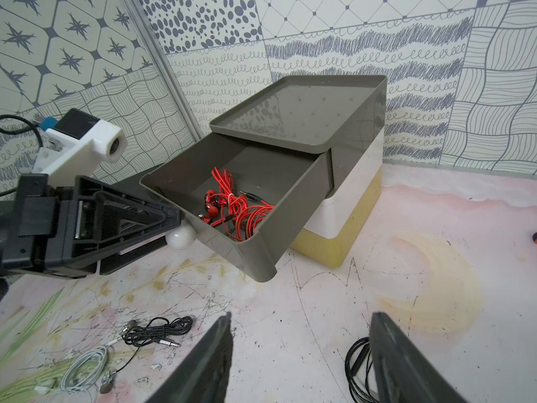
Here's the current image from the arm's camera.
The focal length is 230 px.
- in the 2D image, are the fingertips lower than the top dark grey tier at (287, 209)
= yes
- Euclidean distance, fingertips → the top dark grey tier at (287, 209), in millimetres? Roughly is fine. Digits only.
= 121
